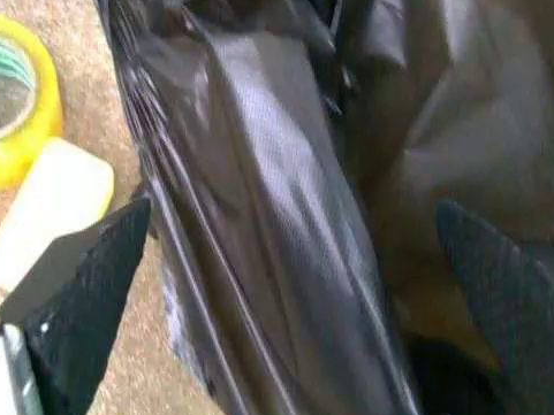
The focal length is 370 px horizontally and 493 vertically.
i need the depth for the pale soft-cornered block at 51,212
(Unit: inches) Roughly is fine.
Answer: 13 in or so.
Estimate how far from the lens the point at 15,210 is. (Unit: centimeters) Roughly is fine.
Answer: Its depth is about 32 cm.
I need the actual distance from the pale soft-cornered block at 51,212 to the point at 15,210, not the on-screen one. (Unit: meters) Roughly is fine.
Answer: Approximately 0.03 m.
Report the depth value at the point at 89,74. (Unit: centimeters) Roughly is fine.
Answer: Maybe 41 cm.
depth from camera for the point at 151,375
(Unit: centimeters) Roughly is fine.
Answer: Close to 34 cm.
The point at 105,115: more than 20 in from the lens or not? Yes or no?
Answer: no
